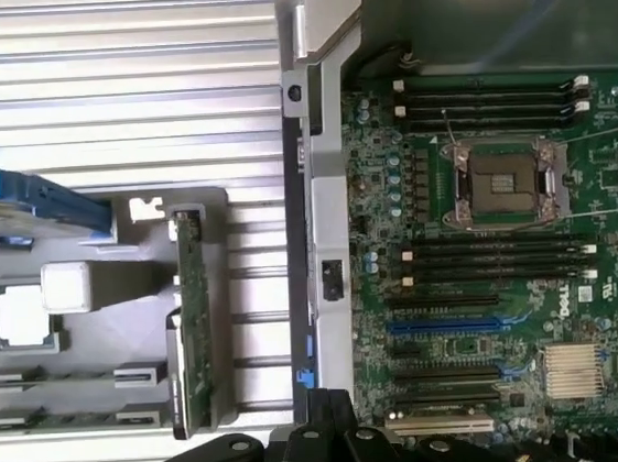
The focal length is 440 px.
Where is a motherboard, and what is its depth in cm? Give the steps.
Position in the image: (498, 186)
Edge pixels: (495, 76), (501, 443)
Apparent span = sqrt((501 - 495)**2 + (443 - 76)**2) = 367 px
True span ~ 30.4 cm
Distance from the camera = focal length * true span / apparent span = 440 * 30.4 / 367 = 36.4 cm
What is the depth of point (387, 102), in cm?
35.7
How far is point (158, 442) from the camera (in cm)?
38.3
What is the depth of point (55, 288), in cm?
23.5
